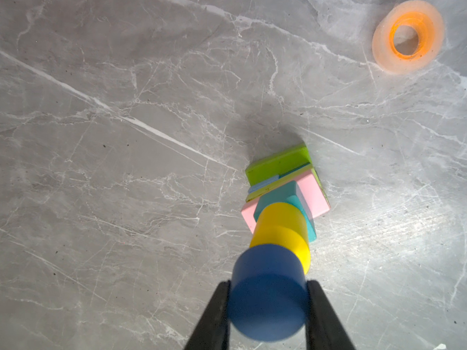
Please state the horizontal and vertical adjustment that aligns the gripper's axis with the yellow cylinder near (282, 231). (Unit: mm) No need to be exact. Leave out the unit. Count right and down as positive. Answer: (8, -13)
I'd like the distance from the camera to the yellow cylinder near (282, 231). (Unit: mm) No need to be exact. Leave out the unit. Answer: 107
Depth reading at the dark blue cylinder near (268, 298) (mm)? No need to be exact. Leave out the unit. Answer: 81
